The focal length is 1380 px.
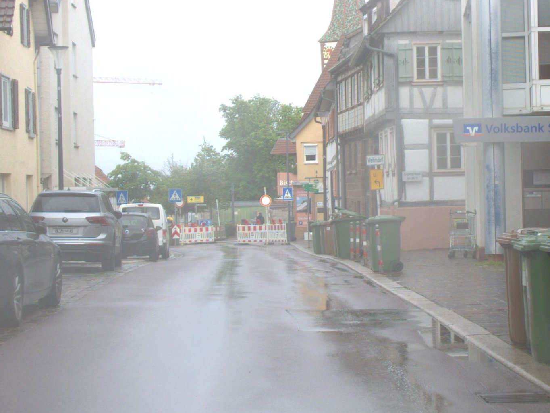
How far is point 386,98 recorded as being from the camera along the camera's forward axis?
154 feet

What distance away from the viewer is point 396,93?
42936 mm

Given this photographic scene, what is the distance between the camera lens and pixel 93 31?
5820 cm

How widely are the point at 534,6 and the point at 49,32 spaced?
23.1 metres

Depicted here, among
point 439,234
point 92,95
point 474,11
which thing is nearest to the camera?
point 474,11

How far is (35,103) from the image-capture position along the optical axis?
4405 cm

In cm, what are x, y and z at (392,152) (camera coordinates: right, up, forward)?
(411, 189, 4844)

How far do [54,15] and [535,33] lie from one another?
74.7ft

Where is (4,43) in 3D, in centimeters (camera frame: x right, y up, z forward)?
(-770, 460, 3929)

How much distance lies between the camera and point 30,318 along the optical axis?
14882mm

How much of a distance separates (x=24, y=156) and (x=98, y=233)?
51.2 feet

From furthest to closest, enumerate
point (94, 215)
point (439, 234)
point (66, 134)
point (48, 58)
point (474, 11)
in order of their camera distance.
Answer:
point (66, 134)
point (48, 58)
point (439, 234)
point (474, 11)
point (94, 215)

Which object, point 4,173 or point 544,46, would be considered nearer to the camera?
point 544,46

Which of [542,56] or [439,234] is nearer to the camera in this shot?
[542,56]

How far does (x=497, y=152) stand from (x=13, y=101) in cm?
1598

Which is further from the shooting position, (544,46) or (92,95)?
(92,95)

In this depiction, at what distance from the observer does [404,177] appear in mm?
44359

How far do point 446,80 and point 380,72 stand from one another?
7.94 metres

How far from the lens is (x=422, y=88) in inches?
1673

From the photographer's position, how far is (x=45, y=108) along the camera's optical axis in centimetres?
4618

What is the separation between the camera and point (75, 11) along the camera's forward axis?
5388cm

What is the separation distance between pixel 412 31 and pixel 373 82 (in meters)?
12.0

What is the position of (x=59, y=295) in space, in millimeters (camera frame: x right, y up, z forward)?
(-2721, -1108, 17398)
